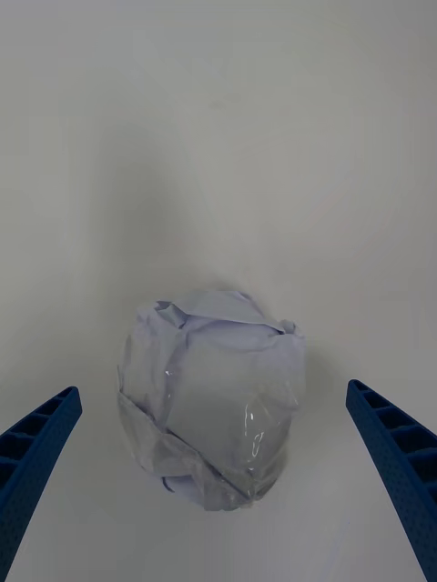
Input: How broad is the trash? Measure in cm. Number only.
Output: 6.3
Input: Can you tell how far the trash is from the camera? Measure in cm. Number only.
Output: 11.4
